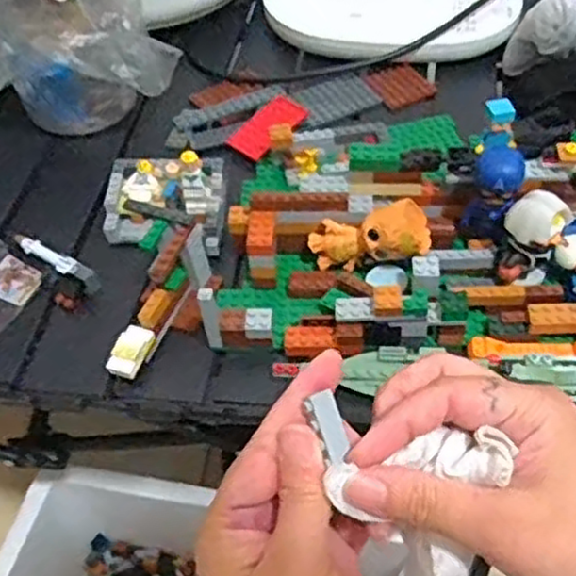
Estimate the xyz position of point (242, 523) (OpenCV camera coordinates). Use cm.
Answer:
(-1.7, 9.1, 27.7)

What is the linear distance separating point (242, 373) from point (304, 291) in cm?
7.1

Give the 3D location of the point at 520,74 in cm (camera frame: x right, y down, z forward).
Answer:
(19.8, -18.0, 62.5)

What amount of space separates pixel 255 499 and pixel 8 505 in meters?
0.76

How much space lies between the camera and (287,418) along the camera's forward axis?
0.29 meters

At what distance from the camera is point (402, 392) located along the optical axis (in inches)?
11.77

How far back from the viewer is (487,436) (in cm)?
27.0

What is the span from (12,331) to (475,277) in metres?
0.30

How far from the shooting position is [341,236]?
1.585 feet

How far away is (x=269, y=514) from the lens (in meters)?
0.28

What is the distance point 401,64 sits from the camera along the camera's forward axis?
2.160ft

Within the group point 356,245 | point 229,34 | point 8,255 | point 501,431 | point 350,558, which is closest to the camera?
point 501,431

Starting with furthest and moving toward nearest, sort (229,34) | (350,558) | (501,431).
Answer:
(229,34) → (350,558) → (501,431)

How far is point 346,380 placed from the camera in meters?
0.43

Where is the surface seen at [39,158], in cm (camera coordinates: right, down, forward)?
(-19.5, -10.0, 61.8)

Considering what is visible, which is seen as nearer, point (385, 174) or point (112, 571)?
point (385, 174)

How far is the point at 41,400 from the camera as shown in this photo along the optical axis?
462mm

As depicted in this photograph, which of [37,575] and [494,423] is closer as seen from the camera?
[494,423]

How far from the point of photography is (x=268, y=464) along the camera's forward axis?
282 mm

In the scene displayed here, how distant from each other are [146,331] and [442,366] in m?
0.22

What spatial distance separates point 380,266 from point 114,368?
0.593 feet

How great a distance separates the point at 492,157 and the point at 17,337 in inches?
12.76

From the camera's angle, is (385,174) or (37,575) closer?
(385,174)
